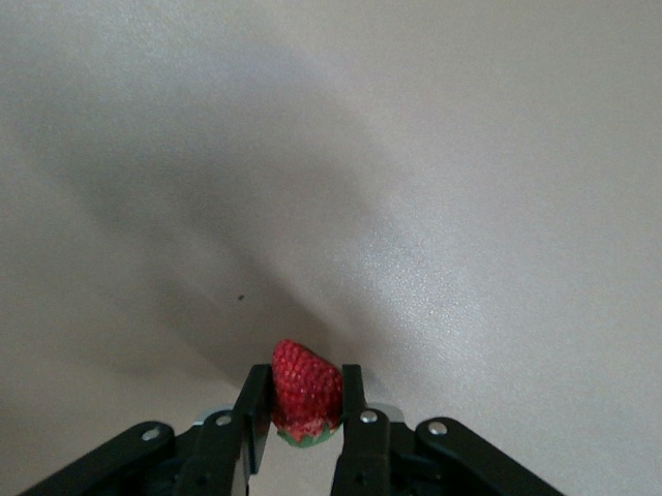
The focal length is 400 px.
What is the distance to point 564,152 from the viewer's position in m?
0.157

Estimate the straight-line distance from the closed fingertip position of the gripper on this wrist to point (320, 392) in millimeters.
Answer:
27

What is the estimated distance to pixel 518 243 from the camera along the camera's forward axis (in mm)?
161

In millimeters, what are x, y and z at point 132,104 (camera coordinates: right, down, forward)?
(-76, -55, 151)

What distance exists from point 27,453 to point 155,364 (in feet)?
0.213

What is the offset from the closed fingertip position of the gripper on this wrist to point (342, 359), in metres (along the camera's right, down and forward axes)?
(0.015, -0.015, 0.000)

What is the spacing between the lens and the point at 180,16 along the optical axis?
149 millimetres

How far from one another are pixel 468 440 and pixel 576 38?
0.152m

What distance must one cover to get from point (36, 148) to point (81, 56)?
0.039 meters

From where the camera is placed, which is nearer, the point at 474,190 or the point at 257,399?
the point at 257,399

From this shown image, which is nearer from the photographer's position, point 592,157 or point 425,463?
point 425,463

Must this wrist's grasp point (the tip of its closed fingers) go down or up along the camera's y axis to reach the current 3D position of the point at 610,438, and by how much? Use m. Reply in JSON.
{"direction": "down", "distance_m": 0.022}

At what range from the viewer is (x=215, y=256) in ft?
0.518

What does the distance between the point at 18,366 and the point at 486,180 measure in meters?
0.201

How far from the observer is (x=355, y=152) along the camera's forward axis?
0.510ft

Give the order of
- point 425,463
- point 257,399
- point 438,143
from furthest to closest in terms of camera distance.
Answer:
point 438,143
point 257,399
point 425,463

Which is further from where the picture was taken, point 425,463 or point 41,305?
point 41,305

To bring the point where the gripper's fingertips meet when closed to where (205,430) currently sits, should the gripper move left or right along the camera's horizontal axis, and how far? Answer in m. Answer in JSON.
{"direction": "left", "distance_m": 0.026}

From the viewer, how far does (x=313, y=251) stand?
6.26 inches

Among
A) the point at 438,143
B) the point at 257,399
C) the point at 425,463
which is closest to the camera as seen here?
the point at 425,463

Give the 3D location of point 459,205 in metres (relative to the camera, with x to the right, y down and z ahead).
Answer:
(0.050, -0.018, 0.158)

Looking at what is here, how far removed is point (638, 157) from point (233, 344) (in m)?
0.179

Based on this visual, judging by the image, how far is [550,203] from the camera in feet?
0.522

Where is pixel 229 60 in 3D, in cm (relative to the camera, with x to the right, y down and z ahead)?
(-4.0, -7.2, 15.1)

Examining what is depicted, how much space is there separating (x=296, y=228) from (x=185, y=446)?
83 mm

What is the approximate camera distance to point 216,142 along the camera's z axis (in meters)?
0.154

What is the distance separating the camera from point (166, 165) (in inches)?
6.06
